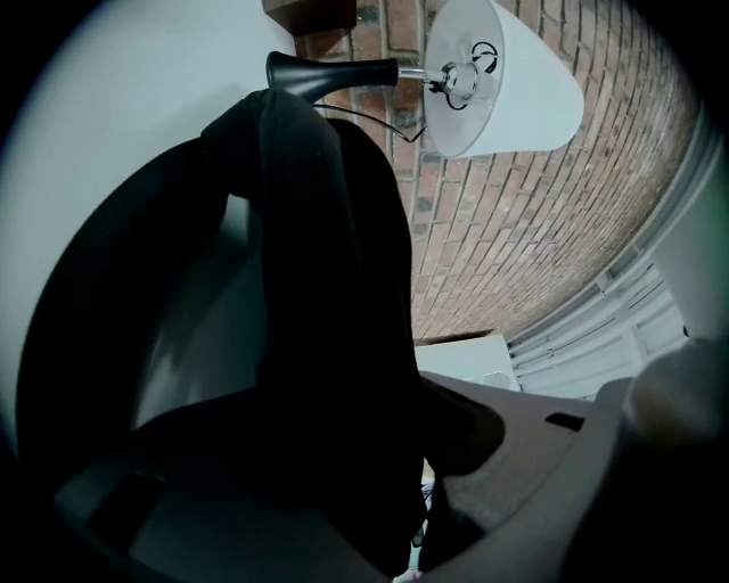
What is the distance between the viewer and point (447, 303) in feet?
2.80

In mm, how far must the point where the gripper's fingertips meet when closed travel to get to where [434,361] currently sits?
1355

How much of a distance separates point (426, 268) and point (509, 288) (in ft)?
1.85

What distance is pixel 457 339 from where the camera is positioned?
1485 millimetres

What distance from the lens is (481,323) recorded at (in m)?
1.18

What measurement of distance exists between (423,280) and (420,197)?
1.190ft

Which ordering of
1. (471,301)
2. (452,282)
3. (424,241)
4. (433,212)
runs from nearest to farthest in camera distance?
(433,212), (424,241), (452,282), (471,301)

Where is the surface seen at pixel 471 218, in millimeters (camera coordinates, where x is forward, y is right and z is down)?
(423, 298, -203)

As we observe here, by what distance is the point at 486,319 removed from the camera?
110.1 cm

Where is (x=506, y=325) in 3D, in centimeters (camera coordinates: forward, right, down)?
(127.7, 126.0, 32.0)

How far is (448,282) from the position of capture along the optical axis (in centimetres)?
69.4

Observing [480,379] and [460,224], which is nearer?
[460,224]

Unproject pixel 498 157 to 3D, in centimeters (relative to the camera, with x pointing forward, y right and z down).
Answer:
(27.4, 30.0, -30.0)

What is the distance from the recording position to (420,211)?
41.2cm

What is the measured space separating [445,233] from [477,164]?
0.698 feet

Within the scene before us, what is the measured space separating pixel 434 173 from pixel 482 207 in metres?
0.18

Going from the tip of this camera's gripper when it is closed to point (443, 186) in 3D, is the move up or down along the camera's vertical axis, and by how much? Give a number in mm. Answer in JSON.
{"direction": "up", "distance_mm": 298}

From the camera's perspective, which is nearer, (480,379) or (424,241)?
(424,241)

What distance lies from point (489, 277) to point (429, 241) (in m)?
0.40

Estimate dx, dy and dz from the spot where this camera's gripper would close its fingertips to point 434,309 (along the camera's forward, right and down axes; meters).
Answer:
(0.794, 0.370, 0.055)

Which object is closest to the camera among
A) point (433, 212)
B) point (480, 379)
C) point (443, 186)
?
point (443, 186)

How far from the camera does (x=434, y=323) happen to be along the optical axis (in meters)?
1.09

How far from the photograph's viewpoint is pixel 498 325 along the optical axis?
4.104 ft

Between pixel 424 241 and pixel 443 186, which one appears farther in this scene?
pixel 424 241

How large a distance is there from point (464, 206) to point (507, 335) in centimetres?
197.4

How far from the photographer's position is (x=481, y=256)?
55.8 cm
